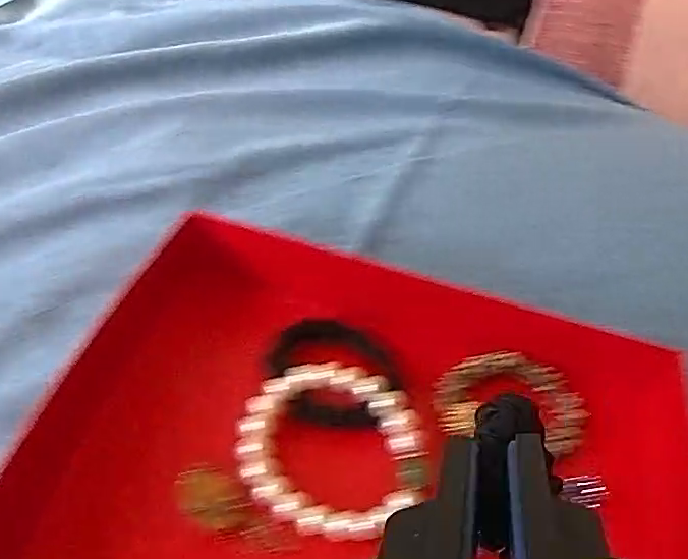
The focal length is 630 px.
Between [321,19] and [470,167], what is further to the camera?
[321,19]

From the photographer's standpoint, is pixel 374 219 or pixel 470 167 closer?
pixel 374 219

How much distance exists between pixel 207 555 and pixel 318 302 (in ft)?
0.424

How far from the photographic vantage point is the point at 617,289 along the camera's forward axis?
0.336 m

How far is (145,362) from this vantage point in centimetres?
25.2

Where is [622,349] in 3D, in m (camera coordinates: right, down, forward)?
(0.123, 0.032, 0.257)

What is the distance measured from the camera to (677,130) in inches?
21.25

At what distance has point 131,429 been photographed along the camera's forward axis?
227mm

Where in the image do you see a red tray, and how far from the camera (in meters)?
(113, 529), 0.196 meters

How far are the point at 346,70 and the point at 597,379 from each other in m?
0.326

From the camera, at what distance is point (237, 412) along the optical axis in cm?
24.0

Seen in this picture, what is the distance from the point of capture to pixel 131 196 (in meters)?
0.332

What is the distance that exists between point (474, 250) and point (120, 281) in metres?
0.190

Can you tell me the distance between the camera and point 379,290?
0.902 ft

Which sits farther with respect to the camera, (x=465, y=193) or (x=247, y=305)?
(x=465, y=193)

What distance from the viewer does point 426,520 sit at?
9.4cm

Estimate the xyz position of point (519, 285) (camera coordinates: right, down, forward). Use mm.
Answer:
(94, 3, 327)

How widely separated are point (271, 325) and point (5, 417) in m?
0.125
